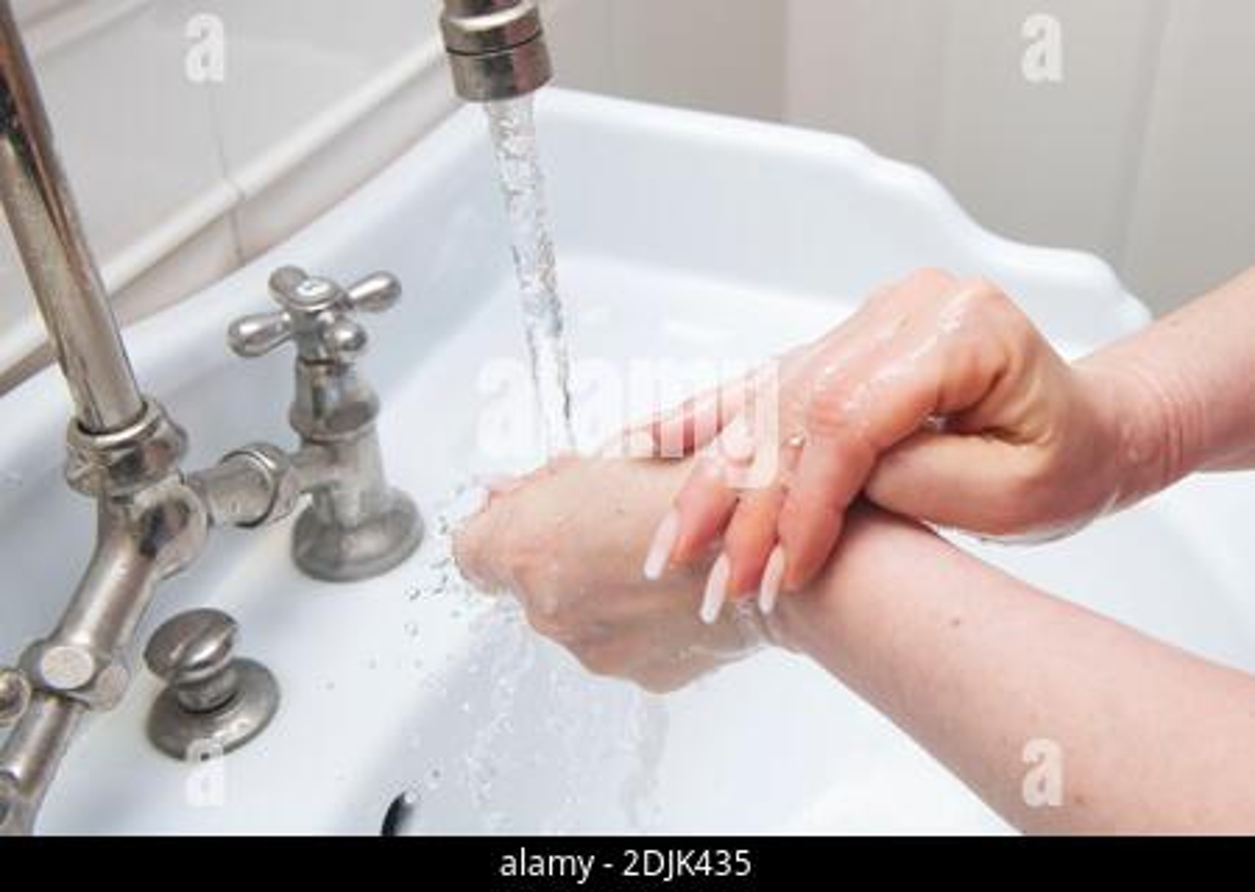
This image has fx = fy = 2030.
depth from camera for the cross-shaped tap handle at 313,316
74.2 cm

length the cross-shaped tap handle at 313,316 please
6.5 cm

